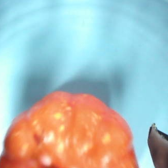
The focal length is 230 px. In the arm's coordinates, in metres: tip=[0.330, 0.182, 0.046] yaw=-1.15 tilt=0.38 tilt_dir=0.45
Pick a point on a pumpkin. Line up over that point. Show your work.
Pumpkin: at (72, 156)
Where the gripper would land: (68, 132)
Gap right in the image: about 0.003 m
Gap up in the image: about -0.007 m
Image right, in the arm's axes = (cos(yaw), sin(yaw)) = (cos(-1.15), sin(-1.15)) = (0.408, -0.913)
Image up, in the arm's axes = (-sin(yaw), cos(yaw)) = (0.913, 0.408)
Move = gap right * image right + gap up * image up = 0.003 * (0.408, -0.913) + (-0.007) * (0.913, 0.408) = (-0.005, -0.006) m
Target = tip + move = (0.330, 0.182) + (-0.005, -0.006) = (0.325, 0.176) m
Length of the move = sqrt((-0.005)^2 + (-0.006)^2) = 0.008 m
Lined up before the move (within 0.02 m)? 0.008 < 0.02, so yes
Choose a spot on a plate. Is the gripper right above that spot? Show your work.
Plate: at (64, 32)
Where the gripper would land: (68, 132)
Gap right in the image: about -0.003 m
Gap up in the image: about 0.064 m
Image right, in the arm's axes = (cos(yaw), sin(yaw)) = (cos(-1.15), sin(-1.15)) = (0.408, -0.913)
Image up, in the arm's axes = (-sin(yaw), cos(yaw)) = (0.913, 0.408)
Move = gap right * image right + gap up * image up = -0.003 * (0.408, -0.913) + 0.064 * (0.913, 0.408) = (0.057, 0.029) m
Target = tip + move = (0.330, 0.182) + (0.057, 0.029) = (0.387, 0.211) m
Length of the move = sqrt(0.057^2 + 0.029^2) = 0.064 m
Lined up (within 0.02 m)? 0.064 >= 0.02, so no
